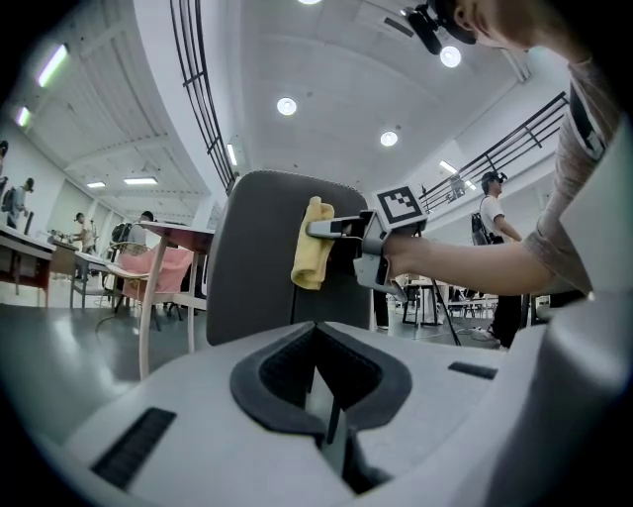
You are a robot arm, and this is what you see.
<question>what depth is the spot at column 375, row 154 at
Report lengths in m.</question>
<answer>5.28</answer>
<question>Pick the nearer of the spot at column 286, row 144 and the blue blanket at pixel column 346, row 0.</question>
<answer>not in the image</answer>
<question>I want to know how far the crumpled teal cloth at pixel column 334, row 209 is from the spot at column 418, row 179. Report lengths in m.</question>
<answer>no crumpled teal cloth in this image</answer>
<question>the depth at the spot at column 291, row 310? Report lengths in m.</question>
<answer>0.29</answer>
